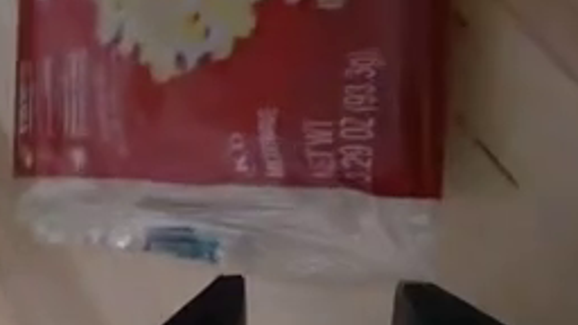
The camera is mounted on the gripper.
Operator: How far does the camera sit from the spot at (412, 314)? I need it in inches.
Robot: 3.6 inches
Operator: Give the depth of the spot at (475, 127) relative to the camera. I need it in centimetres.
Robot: 11.2 centimetres
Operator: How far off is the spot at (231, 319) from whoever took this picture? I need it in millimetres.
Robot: 88 millimetres
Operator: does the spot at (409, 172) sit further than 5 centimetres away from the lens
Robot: yes
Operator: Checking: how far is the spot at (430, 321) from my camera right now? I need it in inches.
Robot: 3.4 inches
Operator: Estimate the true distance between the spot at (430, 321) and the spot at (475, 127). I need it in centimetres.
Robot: 3.6 centimetres
